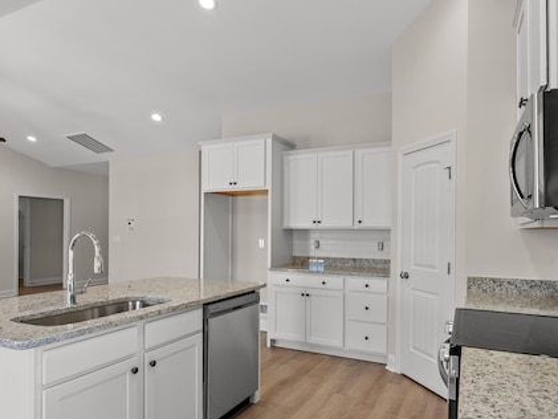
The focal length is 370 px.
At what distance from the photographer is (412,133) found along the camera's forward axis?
10.8 ft

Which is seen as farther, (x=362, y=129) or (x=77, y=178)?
(x=77, y=178)

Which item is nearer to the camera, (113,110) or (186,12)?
(186,12)

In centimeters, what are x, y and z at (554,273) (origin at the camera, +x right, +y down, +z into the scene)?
(177, 41, 228)

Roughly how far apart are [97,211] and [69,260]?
7576 mm

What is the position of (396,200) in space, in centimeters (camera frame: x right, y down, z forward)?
(112, -7, 347)

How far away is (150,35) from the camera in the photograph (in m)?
3.99

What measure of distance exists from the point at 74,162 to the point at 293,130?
17.2 feet

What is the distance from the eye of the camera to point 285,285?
416 cm

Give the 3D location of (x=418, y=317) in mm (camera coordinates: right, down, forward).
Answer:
(1217, 946, 3133)

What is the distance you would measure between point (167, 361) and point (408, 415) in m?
1.79

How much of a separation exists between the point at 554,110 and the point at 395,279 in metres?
2.56

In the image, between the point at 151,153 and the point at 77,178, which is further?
the point at 77,178

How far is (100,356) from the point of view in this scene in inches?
66.8

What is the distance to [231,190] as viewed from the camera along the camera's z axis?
4.65m

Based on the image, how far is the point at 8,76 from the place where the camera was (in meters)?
5.43

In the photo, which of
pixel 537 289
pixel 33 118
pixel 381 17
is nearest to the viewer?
pixel 537 289

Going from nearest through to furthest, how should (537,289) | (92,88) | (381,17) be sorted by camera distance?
(537,289) → (381,17) → (92,88)

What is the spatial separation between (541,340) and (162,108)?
5.23 metres

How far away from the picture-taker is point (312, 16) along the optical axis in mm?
3414

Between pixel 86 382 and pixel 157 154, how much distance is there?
225 inches

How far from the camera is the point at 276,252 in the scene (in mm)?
4386

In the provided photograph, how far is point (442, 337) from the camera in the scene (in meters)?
2.82
